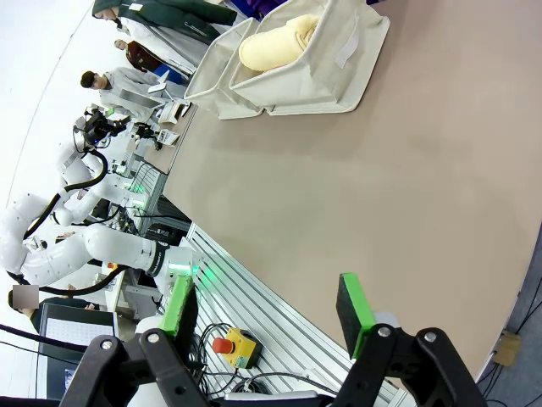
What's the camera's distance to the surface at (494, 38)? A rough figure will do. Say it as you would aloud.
Twenty-nine centimetres.

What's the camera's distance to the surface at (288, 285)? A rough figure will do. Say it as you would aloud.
Forty-seven centimetres.

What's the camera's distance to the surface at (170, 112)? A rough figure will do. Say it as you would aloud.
Two hundred twenty centimetres.

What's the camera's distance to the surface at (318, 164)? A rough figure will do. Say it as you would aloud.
Fifty-one centimetres.

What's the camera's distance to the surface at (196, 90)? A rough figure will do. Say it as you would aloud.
Eighty-seven centimetres.

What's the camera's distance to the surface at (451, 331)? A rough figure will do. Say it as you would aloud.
Twenty-six centimetres.

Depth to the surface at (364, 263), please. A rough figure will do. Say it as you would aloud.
Thirty-eight centimetres.

